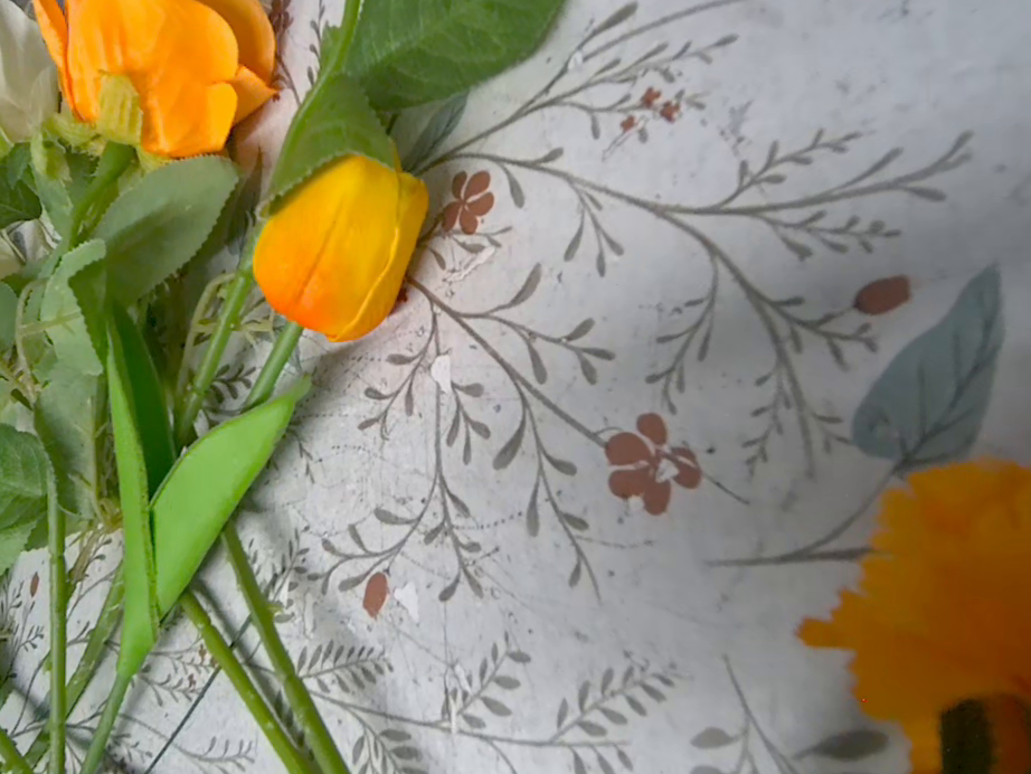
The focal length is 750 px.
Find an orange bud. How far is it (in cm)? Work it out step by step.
Pixel: (340, 236)
Opposite edges: (271, 217), (405, 271)
Size in the image = sqrt((405 - 271)^2 + (271 - 217)^2) = 144 px
True size ≈ 3.2 cm
Depth = focal length * true size / size in the image = 750 * 3.2 / 144 = 16.7 cm
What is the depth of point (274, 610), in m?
0.216
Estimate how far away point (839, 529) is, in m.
0.129
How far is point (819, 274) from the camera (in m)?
0.135
